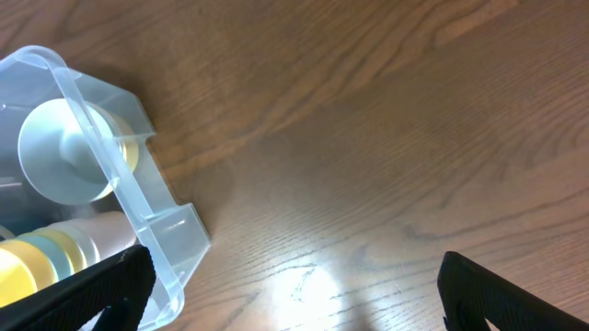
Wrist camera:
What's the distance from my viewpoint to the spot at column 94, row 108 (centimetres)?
28.9 centimeters.
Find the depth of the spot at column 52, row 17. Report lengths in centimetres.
38.9 centimeters.
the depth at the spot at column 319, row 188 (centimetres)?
37.9 centimeters.
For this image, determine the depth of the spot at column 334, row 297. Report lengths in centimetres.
39.2 centimeters.
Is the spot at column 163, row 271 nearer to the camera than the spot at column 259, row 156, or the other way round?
The spot at column 163, row 271.
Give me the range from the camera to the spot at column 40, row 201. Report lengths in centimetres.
41.5 centimeters.
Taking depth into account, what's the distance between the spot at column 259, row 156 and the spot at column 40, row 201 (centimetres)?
31.9 centimeters.
